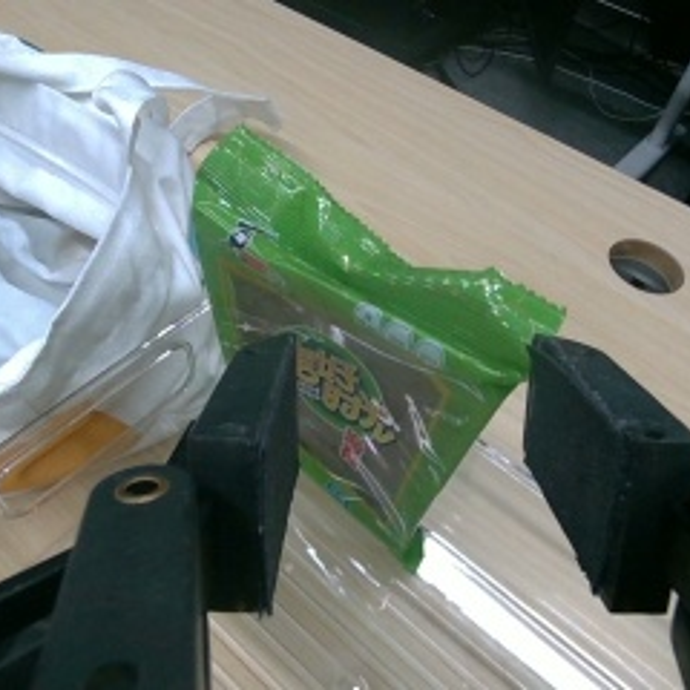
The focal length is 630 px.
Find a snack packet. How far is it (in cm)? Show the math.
Position in the image: (357, 357)
Edges: (205, 269), (479, 433)
Span in the image = sqrt((479 - 205)^2 + (433 - 269)^2) = 319 px
Actual span: about 10.2 cm
Distance = focal length * actual span / span in the image = 630 * 10.2 / 319 = 20.1 cm
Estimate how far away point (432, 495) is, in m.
0.21
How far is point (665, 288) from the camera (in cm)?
39.4
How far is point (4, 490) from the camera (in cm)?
24.4
